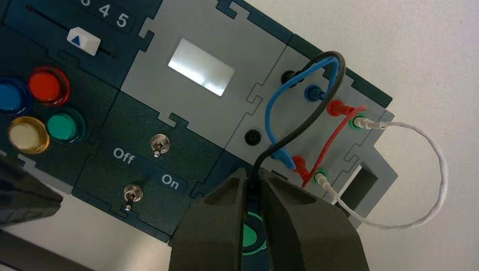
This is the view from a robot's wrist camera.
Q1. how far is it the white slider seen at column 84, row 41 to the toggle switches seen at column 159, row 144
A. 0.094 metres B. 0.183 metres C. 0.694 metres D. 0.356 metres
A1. A

